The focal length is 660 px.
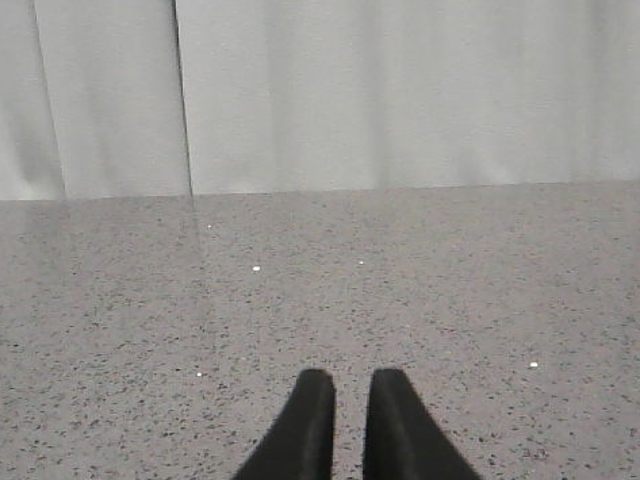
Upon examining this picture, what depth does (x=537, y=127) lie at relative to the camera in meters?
0.595

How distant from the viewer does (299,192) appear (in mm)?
634

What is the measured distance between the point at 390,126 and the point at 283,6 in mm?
139

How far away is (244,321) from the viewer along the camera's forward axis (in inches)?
15.39

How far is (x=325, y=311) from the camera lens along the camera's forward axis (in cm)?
39.6

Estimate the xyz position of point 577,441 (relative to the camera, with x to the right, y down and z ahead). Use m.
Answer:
(0.104, 0.082, 0.270)

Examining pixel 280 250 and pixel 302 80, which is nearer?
pixel 280 250

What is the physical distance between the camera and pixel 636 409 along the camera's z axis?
0.945 feet

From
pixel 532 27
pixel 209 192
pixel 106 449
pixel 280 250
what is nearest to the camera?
pixel 106 449

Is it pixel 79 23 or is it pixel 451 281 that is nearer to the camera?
pixel 451 281

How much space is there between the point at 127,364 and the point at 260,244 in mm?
180

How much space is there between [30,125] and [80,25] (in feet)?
0.349

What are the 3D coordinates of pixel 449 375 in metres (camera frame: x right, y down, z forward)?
(0.063, 0.066, 0.323)

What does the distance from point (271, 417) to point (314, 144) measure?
358 millimetres

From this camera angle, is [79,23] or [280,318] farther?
[79,23]

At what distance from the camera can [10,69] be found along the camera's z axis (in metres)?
0.614

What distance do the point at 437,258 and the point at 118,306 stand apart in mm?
213

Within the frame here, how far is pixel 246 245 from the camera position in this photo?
51.2 centimetres

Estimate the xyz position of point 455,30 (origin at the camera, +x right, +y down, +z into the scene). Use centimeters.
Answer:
(11.6, -18.0, 56.5)

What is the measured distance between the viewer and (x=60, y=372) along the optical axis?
1.146ft

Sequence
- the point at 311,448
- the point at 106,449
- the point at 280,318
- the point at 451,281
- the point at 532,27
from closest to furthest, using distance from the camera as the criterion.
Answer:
1. the point at 311,448
2. the point at 106,449
3. the point at 280,318
4. the point at 451,281
5. the point at 532,27

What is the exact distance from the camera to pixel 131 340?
0.378 meters

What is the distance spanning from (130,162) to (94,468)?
40.9 cm
